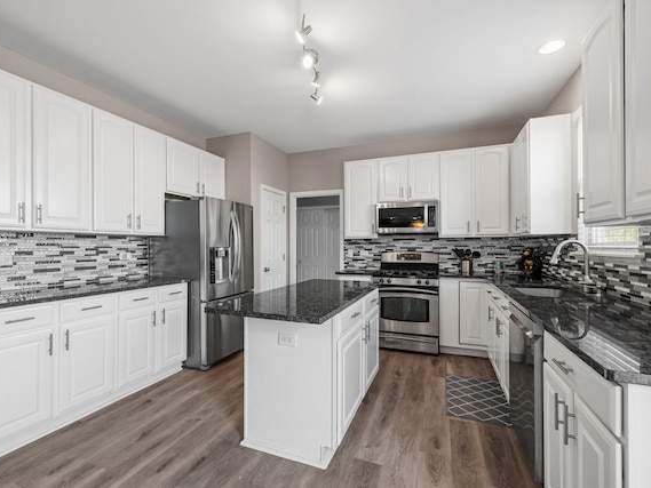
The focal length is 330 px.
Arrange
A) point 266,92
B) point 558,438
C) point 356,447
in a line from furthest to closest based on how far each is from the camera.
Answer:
point 266,92 > point 356,447 > point 558,438

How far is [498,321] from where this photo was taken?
284 cm

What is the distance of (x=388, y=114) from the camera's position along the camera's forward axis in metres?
3.79

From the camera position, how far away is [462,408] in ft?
8.52

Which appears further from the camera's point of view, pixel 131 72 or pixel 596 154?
pixel 131 72

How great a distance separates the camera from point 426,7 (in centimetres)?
208

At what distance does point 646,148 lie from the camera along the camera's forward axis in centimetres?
131

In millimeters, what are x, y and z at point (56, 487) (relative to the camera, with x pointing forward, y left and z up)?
(1688, 1419, -1285)

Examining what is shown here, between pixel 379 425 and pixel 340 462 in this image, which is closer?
pixel 340 462

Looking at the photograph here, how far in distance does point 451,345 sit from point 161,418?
9.93ft

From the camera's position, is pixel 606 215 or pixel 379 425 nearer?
pixel 606 215

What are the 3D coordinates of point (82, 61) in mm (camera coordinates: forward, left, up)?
(2534, 1915, 1442)

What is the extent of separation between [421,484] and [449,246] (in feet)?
10.2

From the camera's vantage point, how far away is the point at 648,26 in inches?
51.3

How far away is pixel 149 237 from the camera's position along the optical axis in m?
3.49

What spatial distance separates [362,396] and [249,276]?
2.08 meters

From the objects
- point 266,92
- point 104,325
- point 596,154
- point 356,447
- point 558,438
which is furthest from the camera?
point 266,92

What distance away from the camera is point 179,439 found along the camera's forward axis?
2.13 meters

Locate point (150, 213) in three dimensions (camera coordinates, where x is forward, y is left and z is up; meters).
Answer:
(3.22, 1.74, 0.31)

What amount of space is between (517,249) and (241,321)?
342 cm

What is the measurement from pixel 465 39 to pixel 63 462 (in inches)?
149

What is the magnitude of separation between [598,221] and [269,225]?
11.8ft

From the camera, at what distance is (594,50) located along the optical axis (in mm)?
1747
